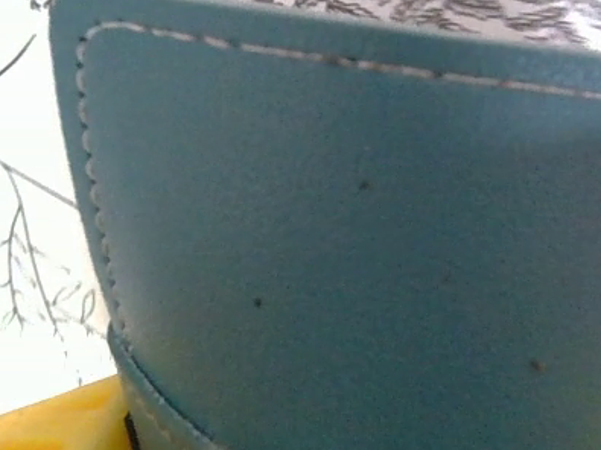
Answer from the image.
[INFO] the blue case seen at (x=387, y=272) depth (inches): 2.1
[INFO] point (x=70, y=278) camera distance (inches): 4.3
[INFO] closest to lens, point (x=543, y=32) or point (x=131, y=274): point (x=131, y=274)
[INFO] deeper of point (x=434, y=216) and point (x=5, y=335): point (x=5, y=335)
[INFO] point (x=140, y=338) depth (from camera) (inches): 2.7
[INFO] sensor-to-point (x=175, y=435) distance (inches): 2.7
